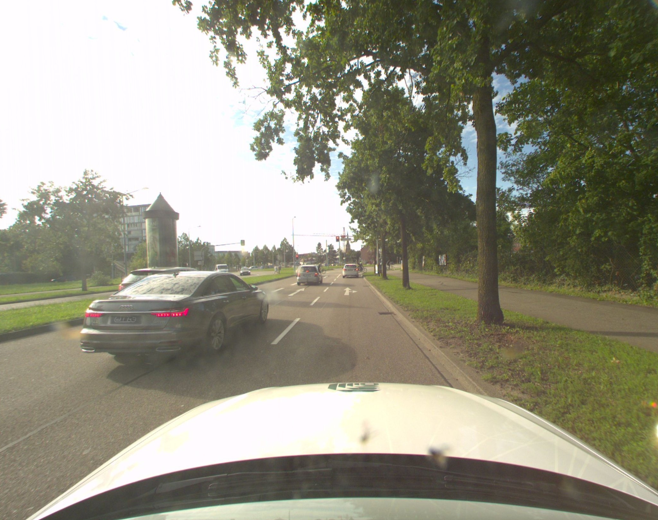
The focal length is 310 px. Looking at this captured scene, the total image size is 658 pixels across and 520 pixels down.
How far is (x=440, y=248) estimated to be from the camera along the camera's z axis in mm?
26852

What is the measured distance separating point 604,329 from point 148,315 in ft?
26.0

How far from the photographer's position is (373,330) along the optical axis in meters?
7.19

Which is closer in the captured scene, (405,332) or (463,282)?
(405,332)

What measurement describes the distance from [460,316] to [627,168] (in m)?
6.17

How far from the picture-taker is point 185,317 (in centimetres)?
451

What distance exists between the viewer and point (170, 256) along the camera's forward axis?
55.3ft

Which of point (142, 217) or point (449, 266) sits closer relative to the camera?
point (142, 217)

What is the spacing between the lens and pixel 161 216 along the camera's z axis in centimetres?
1664

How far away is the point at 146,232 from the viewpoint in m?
16.8

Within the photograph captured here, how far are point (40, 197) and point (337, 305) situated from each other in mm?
26518

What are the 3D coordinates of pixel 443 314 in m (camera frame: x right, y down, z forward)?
(3.05, 1.42, 7.97)

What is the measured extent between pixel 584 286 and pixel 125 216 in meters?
33.9

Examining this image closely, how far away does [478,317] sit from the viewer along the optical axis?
637 cm

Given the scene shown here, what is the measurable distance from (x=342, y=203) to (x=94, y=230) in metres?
22.7

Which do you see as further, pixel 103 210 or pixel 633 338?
pixel 103 210

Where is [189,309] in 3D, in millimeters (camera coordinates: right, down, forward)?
(-2070, 732, 4783)

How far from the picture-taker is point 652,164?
782cm

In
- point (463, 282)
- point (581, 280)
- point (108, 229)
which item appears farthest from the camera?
point (108, 229)

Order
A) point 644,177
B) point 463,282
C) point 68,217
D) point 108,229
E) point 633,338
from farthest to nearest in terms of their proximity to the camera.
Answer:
point 108,229, point 68,217, point 463,282, point 644,177, point 633,338

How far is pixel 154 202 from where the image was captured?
16870 millimetres

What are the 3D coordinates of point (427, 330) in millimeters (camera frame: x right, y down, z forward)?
(2062, 1459, 6293)

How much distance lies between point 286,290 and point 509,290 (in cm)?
1220
